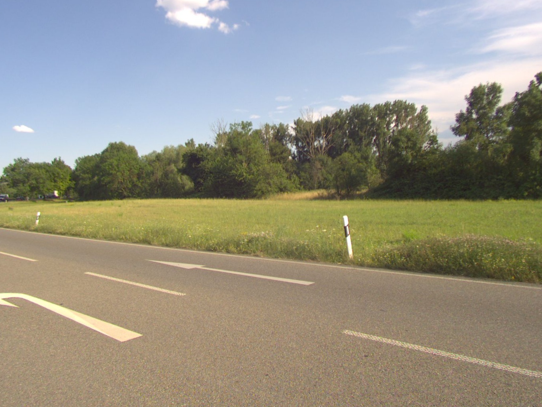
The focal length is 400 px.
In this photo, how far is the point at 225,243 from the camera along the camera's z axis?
11715 mm

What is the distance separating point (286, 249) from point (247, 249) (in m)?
1.18

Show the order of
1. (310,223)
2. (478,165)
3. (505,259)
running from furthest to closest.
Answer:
1. (478,165)
2. (310,223)
3. (505,259)

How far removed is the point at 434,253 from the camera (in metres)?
8.03

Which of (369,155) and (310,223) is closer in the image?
(310,223)

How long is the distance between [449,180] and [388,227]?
29.6 m

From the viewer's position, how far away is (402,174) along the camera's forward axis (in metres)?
46.4

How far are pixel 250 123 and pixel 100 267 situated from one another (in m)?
59.8

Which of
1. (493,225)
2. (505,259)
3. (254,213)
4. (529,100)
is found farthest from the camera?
(529,100)

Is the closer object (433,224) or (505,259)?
(505,259)

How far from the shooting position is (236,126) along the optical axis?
6912cm

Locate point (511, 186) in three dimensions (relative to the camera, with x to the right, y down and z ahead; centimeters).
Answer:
(2099, -146, 3632)

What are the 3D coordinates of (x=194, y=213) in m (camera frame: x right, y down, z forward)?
(-5.16, 0.68, 26.29)

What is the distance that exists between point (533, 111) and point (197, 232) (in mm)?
33905

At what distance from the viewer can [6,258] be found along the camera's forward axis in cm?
1083

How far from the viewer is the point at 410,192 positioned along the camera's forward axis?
1701 inches

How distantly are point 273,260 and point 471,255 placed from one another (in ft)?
13.7

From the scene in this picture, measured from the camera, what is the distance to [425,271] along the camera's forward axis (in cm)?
793

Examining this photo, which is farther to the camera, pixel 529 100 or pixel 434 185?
pixel 434 185

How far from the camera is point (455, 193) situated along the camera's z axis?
130 ft

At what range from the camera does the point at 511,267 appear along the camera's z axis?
7.13 m

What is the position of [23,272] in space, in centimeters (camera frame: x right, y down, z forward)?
(-535, 144, 825)

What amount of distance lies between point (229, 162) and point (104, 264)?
59195 mm
